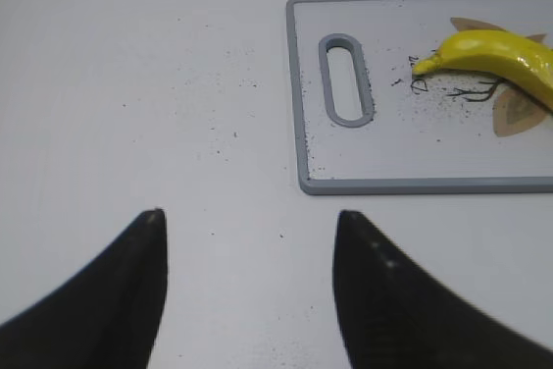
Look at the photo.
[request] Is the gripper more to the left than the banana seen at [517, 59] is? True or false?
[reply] True
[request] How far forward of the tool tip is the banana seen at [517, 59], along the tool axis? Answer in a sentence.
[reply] The along-axis distance from the fingertips to the banana seen at [517, 59] works out to 11.6 in.
